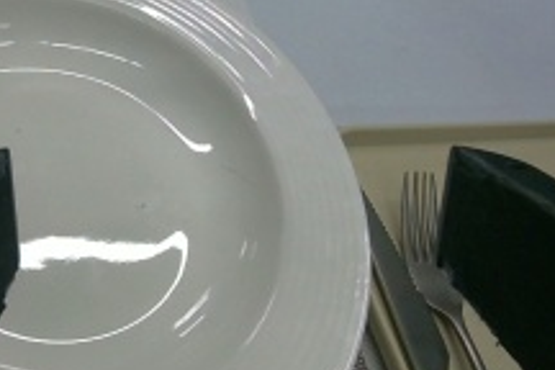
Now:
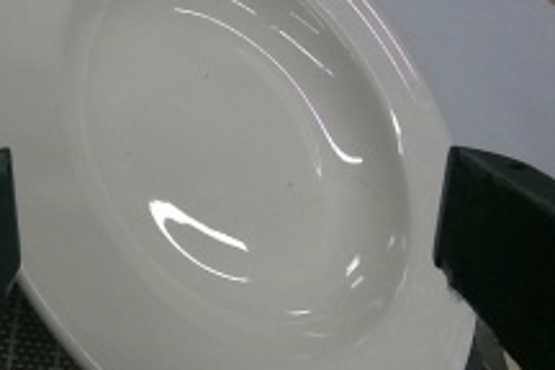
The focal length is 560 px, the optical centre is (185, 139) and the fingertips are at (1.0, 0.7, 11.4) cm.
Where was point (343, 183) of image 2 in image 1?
[207, 179]
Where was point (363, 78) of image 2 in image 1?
[200, 64]
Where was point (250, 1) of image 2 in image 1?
[50, 34]
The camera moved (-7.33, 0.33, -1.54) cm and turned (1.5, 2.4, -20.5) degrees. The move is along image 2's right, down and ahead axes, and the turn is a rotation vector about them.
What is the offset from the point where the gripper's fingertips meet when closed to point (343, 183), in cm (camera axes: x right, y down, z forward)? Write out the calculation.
In image 1: (207, 179)
Lens distortion: small
Without the rotation = (207, 179) rotated by (-1.5, -2.4, 20.5) degrees = (166, 194)
Parallax in x = 166 - 343 = -177 px
Pixels from centre = 166 - 185 = -19 px
Depth = (focal length * move right - pixels from centre * move ahead) / parallax = (560 * (-7.33) - (-19) * (-1.54)) / (-177) = (-4104.8 - 29.26) / (-177) = -4134.06 / (-177) = 23.4 cm
Right of the camera = (x - centre x) * depth / focal length = (343 - 185) * 23.4 / 560 = 6.6 cm
Down from the camera = (y - centre y) * depth / focal length = (183 - 139) * 23.4 / 560 = 1.8 cm
From the fingertips = (right, down, depth) - fingertips = (6.6, 1.8, 23.4) - (1.0, 0.7, 11.4) = (5.6, 1.1, 12.0) cm
Between the fingers? no
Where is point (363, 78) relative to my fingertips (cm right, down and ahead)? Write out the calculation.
In image 1: (200, 64)
Lens distortion: small
Without the rotation = (200, 64) rotated by (-1.5, -2.4, 20.5) degrees = (200, 84)
Parallax in x = 200 - 363 = -163 px
Pixels from centre = 200 - 185 = 15 px
Depth = (focal length * move right - pixels from centre * move ahead) / parallax = (560 * (-7.33) - 15 * (-1.54)) / (-163) = (-4104.8 - (-23.1)) / (-163) = -4081.7 / (-163) = 25.0 cm
Right of the camera = (x - centre x) * depth / focal length = (363 - 185) * 25.0 / 560 = 7.9 cm
Down from the camera = (y - centre y) * depth / focal length = (78 - 139) * 25.0 / 560 = -2.7 cm
From the fingertips = (right, down, depth) - fingertips = (7.9, -2.7, 25.0) - (1.0, 0.7, 11.4) = (6.9, -3.4, 13.6) cm
Between the fingers? no
